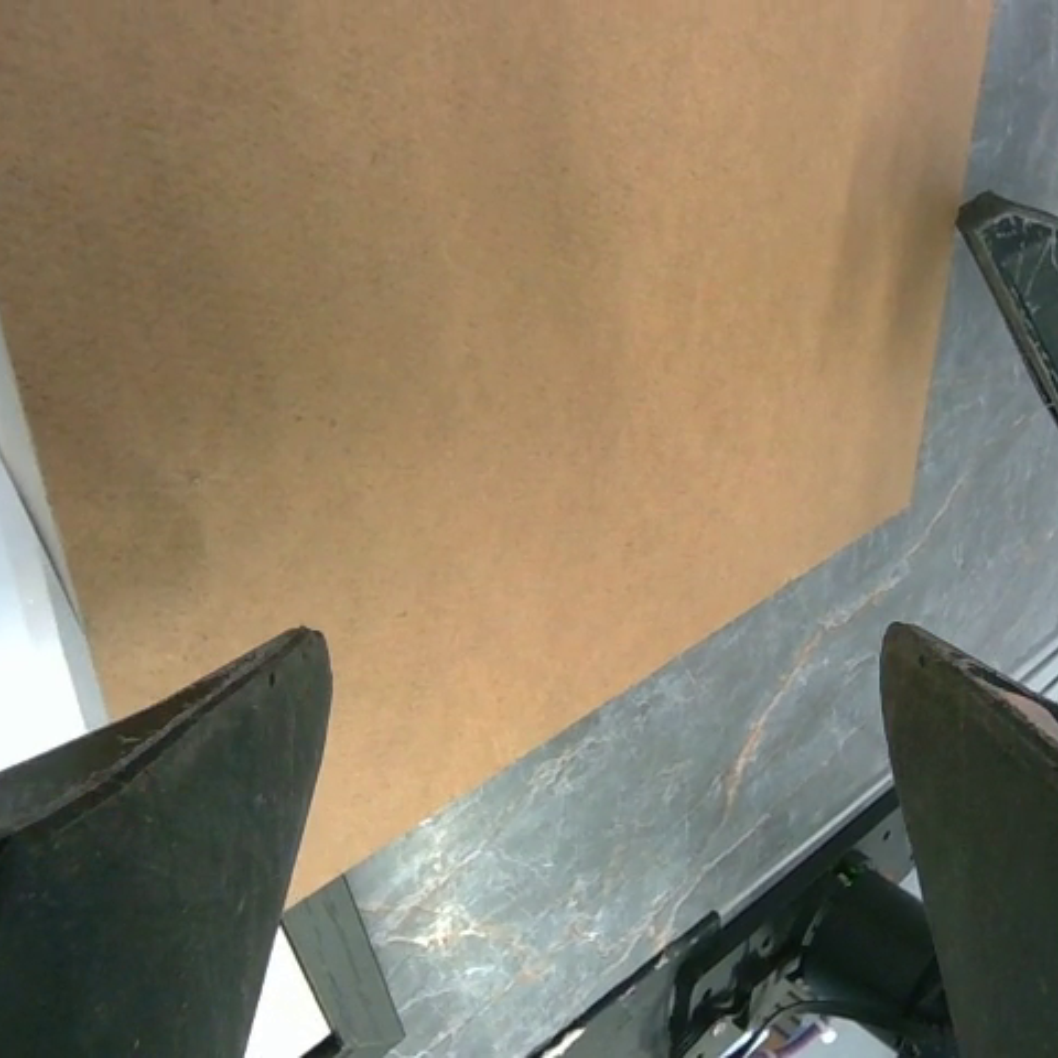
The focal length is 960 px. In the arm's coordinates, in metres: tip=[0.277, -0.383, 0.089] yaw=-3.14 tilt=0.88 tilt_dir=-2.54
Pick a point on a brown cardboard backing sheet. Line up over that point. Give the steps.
Brown cardboard backing sheet: at (470, 270)
Where the gripper would land: (369, 529)
Gap right in the image: about 0.028 m
Gap up in the image: about 0.047 m
Image right, in the arm's axes = (cos(yaw), sin(yaw)) = (cos(-3.14), sin(-3.14)) = (-1.000, -0.002)
Image up, in the arm's axes = (-sin(yaw), cos(yaw)) = (0.002, -1.000)
Move = gap right * image right + gap up * image up = 0.028 * (-1.000, -0.002) + 0.047 * (0.002, -1.000) = (-0.028, -0.047) m
New position = tip + move = (0.277, -0.383) + (-0.028, -0.047) = (0.249, -0.430) m
Distance to move = sqrt((-0.028)^2 + (-0.047)^2) = 0.055 m
Lined up already (within 0.02 m)? 0.055 >= 0.02, so no
